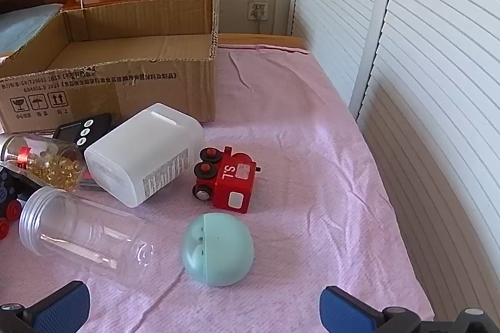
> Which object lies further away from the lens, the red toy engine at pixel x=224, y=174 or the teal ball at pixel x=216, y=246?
The red toy engine, it's more distant.
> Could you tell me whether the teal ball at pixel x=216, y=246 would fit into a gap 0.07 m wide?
yep
